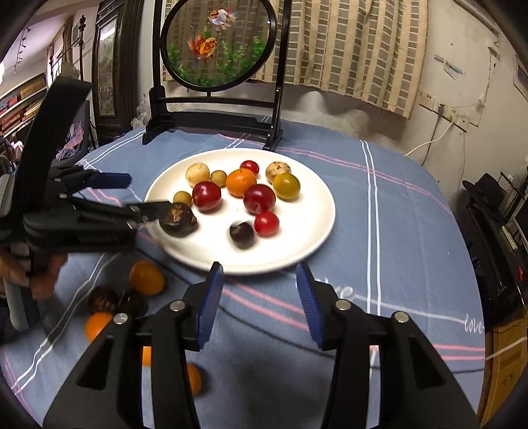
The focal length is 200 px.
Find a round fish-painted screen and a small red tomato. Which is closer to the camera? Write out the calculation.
Round fish-painted screen: pixel (218, 43), depth ≈ 32.0 cm
Small red tomato: pixel (266, 223), depth ≈ 23.1 cm
Depths: 23.1 < 32.0
Closer to the camera: small red tomato
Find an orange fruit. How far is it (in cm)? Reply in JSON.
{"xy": [147, 277], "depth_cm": 16.7}
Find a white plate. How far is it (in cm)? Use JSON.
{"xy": [317, 205], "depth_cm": 27.3}
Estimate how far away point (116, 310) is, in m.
0.144
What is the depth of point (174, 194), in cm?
28.6
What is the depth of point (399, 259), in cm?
21.7
